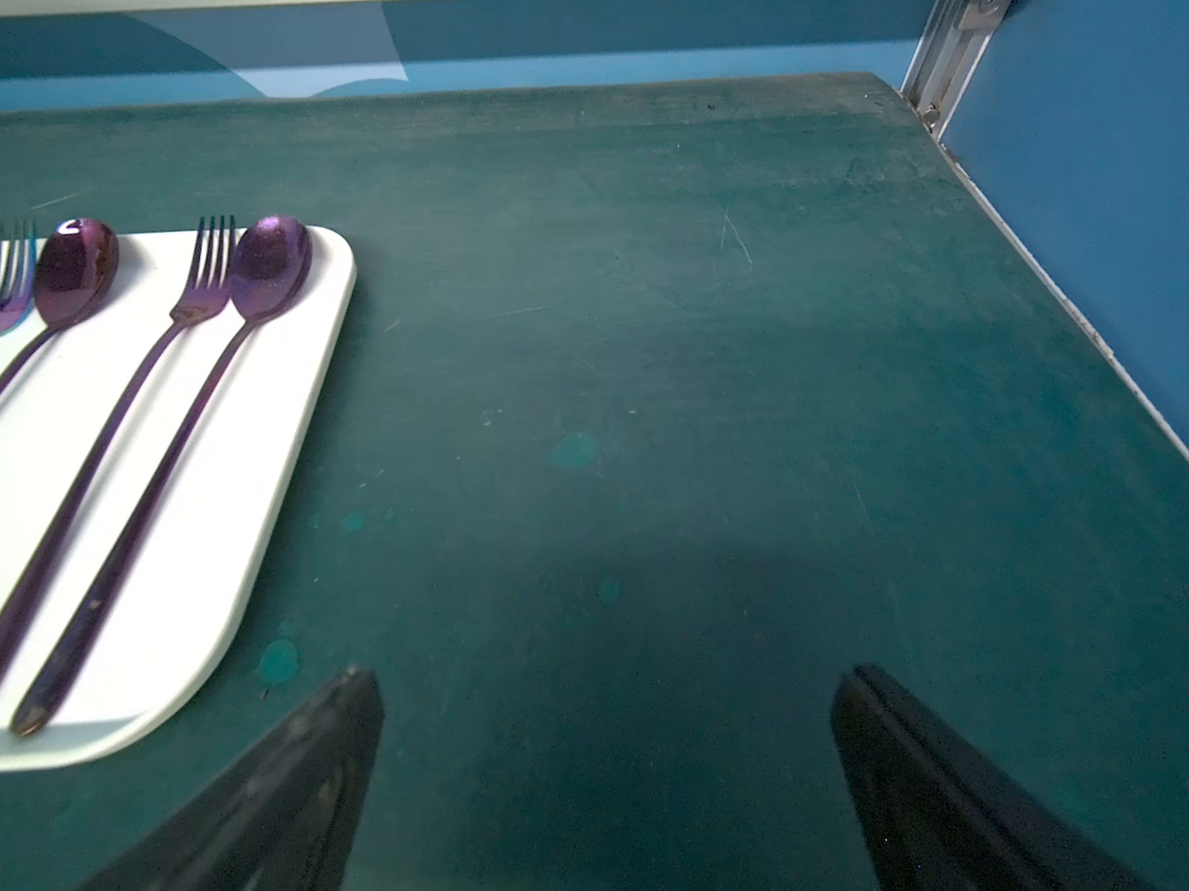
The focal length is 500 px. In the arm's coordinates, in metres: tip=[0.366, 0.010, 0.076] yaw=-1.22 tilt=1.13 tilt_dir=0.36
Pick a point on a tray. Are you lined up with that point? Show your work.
Tray: pixel (247, 462)
Spot straight below the gripper: (597, 770)
Error right in the image: about -0.146 m
Error up in the image: about 0.099 m
Image right, in the arm's axes = (cos(yaw), sin(yaw)) = (cos(-1.22), sin(-1.22)) = (0.344, -0.939)
Image up, in the arm's axes = (-sin(yaw), cos(yaw)) = (0.939, 0.344)
Move = error right * image right + error up * image up = -0.146 * (0.344, -0.939) + 0.099 * (0.939, 0.344) = (0.043, 0.171) m
Goal = tip + move = (0.366, 0.010) + (0.043, 0.171) = (0.409, 0.181) m
Distance to move = sqrt(0.043^2 + 0.171^2) = 0.176 m
Lined up (within 0.02 m)? 0.176 >= 0.02, so no
